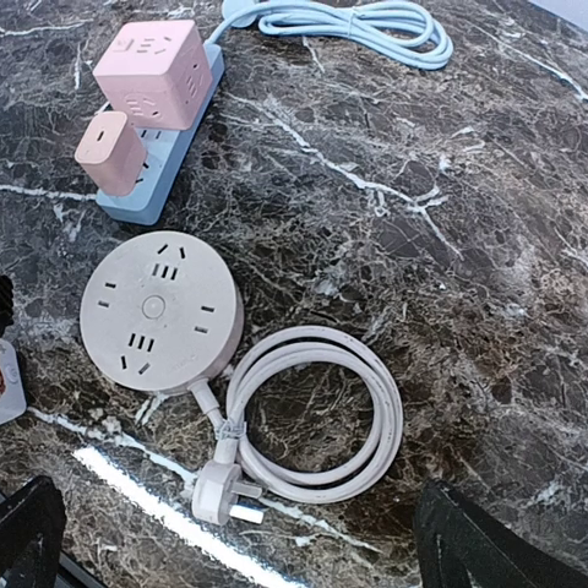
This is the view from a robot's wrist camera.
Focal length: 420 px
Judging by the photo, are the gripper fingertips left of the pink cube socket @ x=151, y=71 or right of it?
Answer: Right.
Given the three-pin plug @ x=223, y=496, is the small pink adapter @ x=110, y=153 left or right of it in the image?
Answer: Left.
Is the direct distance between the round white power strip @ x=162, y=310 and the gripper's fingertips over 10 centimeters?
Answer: Yes.
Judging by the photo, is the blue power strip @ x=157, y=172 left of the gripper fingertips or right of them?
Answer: Left.
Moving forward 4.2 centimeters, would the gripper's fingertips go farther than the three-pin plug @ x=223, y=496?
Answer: No.
